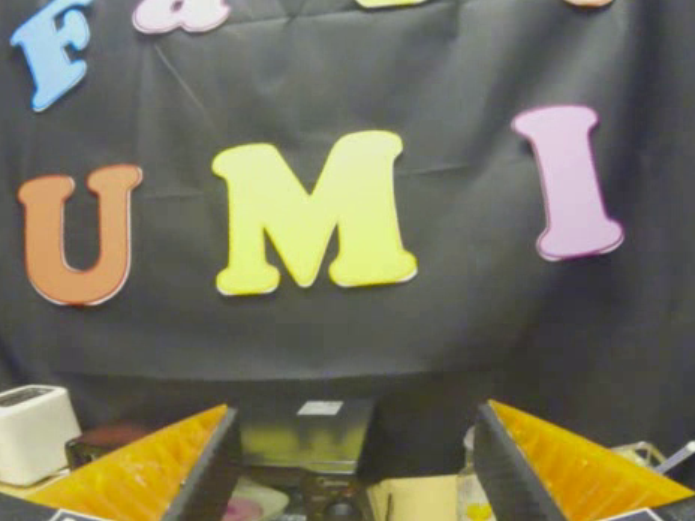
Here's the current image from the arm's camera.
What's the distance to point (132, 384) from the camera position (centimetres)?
86.5 centimetres
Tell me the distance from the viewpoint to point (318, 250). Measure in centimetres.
89.0 centimetres
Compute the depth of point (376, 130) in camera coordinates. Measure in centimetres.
90.2 centimetres
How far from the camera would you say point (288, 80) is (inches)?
36.3 inches
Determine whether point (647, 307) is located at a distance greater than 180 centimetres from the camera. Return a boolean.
false
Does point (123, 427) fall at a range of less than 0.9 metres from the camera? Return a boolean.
true
